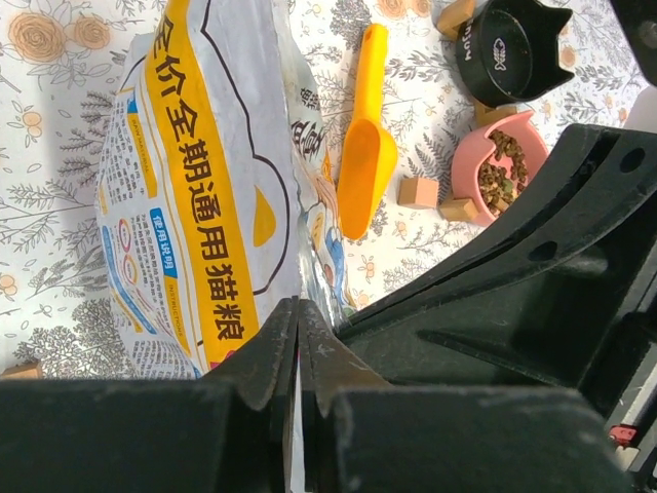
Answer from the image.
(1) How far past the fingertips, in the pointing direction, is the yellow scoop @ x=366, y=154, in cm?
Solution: 27.0 cm
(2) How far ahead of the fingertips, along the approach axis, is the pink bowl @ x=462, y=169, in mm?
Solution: 306 mm
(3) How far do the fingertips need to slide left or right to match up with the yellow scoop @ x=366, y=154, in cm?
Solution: right by 6.5 cm
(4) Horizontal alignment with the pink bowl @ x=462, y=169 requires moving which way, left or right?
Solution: right
